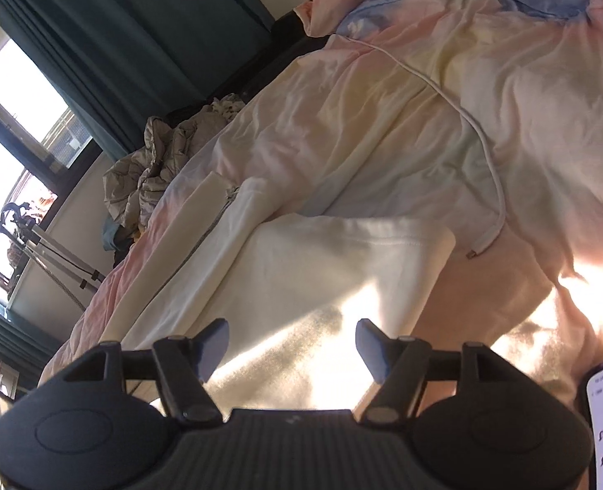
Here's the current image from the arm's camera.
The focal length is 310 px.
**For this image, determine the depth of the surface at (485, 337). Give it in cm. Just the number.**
17.5

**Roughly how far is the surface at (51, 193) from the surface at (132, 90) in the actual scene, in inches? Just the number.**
31.4

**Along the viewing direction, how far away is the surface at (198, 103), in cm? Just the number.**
146.4

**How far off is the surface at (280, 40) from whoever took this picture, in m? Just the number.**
1.516

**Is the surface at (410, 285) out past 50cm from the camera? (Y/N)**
N

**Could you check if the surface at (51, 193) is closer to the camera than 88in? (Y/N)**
Y

